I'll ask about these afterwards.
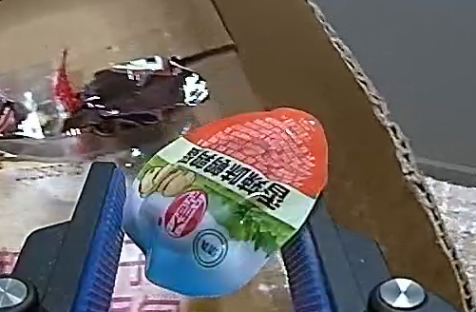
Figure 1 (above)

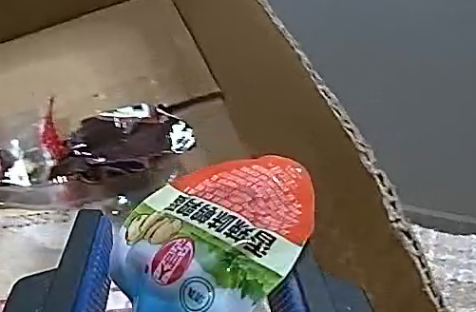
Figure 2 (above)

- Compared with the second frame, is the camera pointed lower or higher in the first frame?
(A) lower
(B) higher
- A
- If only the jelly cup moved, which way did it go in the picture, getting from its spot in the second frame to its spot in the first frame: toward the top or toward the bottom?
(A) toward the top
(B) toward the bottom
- A
